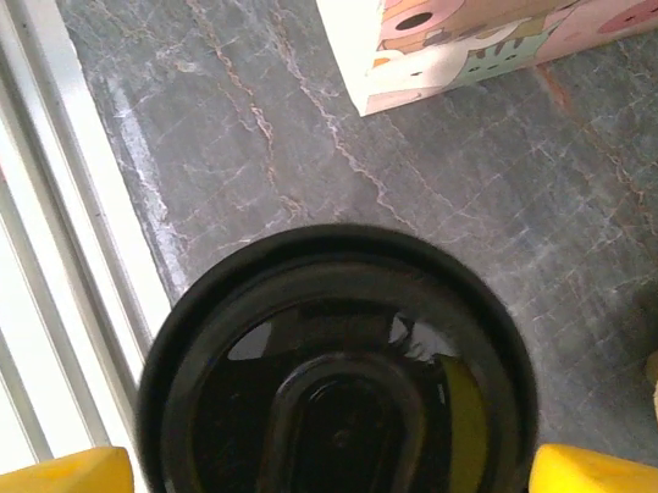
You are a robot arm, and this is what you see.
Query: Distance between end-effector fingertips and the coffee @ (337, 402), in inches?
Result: 0.5 inches
